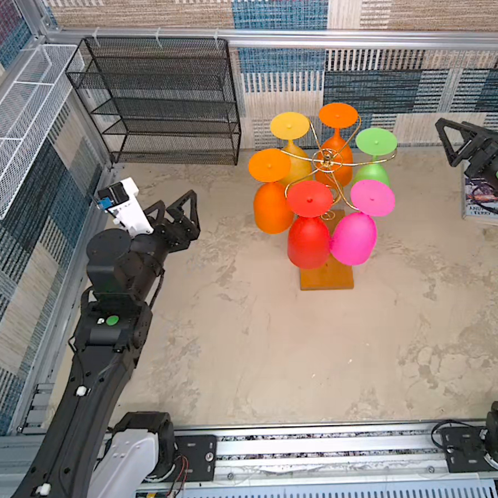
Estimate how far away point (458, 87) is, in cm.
112.4
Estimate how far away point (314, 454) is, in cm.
77.0
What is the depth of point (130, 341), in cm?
54.1
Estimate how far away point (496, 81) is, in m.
1.113
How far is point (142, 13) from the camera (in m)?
0.937
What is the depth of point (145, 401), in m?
0.816
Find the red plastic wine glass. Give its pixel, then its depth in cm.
(308, 241), 75.8 cm
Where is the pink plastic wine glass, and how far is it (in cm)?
(353, 244), 78.4 cm
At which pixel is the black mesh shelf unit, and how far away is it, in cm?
(150, 100), 112.6 cm
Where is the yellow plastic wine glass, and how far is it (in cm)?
(290, 126), 80.6 cm
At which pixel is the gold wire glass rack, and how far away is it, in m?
(328, 276), 0.961 m
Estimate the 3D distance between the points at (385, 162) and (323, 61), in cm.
41.2
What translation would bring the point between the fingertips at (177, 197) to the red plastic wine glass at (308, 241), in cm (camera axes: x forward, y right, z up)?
1.5, 23.3, -7.9
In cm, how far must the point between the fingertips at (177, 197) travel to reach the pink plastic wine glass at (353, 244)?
33.1
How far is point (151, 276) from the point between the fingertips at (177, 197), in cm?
16.3
